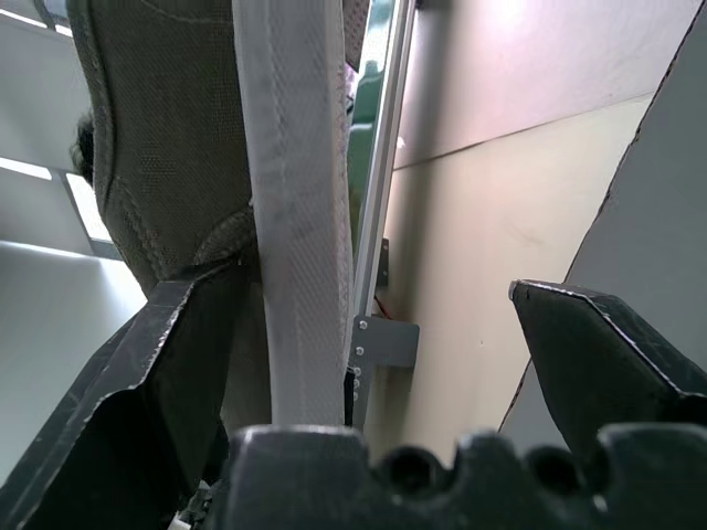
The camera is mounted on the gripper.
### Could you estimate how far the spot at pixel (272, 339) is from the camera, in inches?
roughly 4.0 in

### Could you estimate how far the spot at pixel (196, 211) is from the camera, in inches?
roughly 4.0 in

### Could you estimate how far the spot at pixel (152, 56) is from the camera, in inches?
roughly 3.5 in

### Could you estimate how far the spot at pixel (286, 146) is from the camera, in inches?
roughly 3.4 in

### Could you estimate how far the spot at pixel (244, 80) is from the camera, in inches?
roughly 3.2 in

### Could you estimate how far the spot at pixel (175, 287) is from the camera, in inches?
roughly 3.1 in

